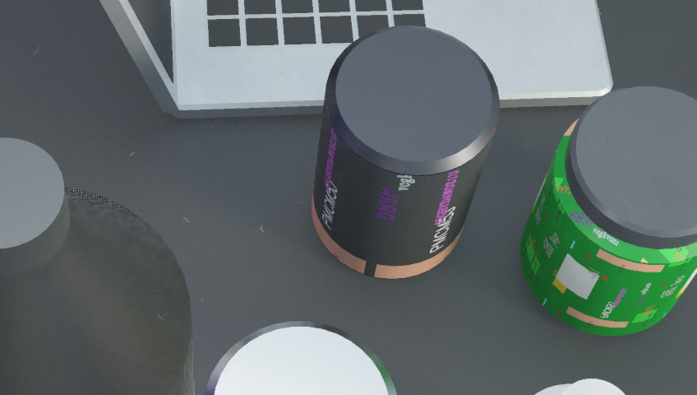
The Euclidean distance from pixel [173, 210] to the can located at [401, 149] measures 5.9 in.
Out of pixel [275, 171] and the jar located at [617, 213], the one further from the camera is pixel [275, 171].
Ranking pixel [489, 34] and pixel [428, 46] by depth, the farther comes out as pixel [489, 34].
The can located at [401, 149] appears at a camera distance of 23.3 in.
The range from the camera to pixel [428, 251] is 26.1 in.
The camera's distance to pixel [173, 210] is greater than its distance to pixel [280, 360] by 5.9 in.
